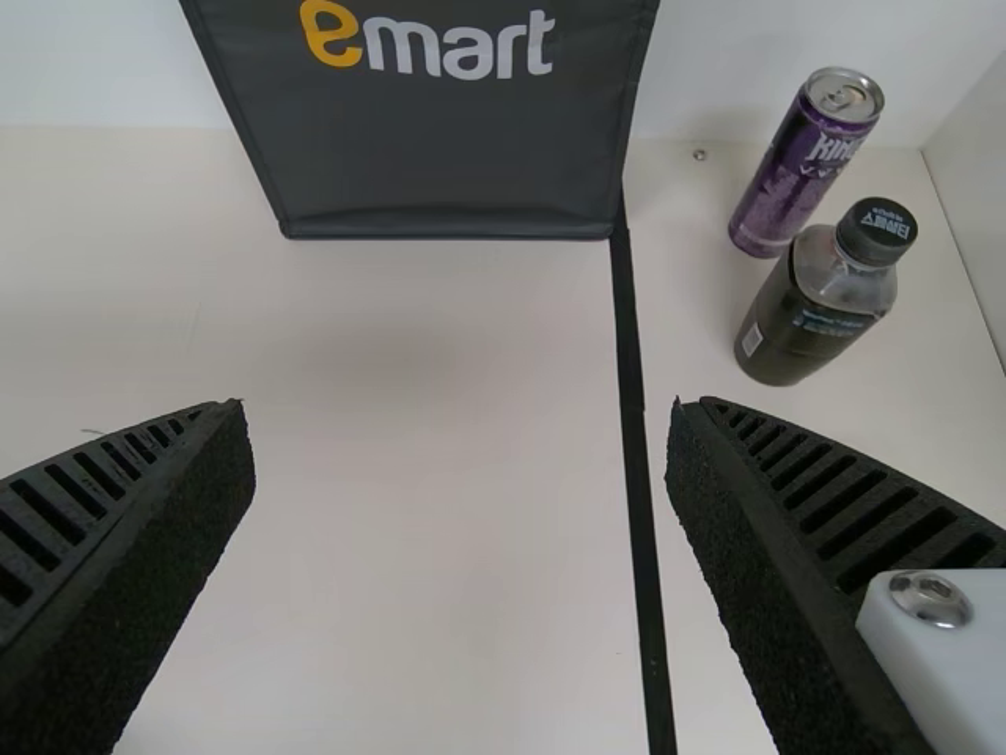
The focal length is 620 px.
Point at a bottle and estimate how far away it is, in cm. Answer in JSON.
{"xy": [826, 291], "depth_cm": 38.5}
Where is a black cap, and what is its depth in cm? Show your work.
Pixel: (877, 228)
Opposite edges: (852, 207), (901, 256)
Size in pixels = √((901 - 852)² + (256 - 207)²) = 69 px
True size ≈ 3.9 cm
Depth = focal length · true size / size in pixels = 620 · 3.9 / 69 = 35.0 cm
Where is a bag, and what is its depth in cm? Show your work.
Pixel: (442, 118)
Opposite edges: (233, 119), (629, 119)
Size in pixels = 629 - 233 = 396 px
True size ≈ 27.9 cm
Depth = focal length · true size / size in pixels = 620 · 27.9 / 396 = 43.7 cm
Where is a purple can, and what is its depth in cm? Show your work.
Pixel: (837, 109)
Opposite edges: (742, 249), (859, 74)
Size in pixels = √((859 - 742)² + (249 - 74)²) = 211 px
True size ≈ 15.6 cm
Depth = focal length · true size / size in pixels = 620 · 15.6 / 211 = 45.8 cm
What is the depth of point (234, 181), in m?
0.57
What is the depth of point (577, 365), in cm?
49.5
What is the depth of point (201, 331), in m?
0.50
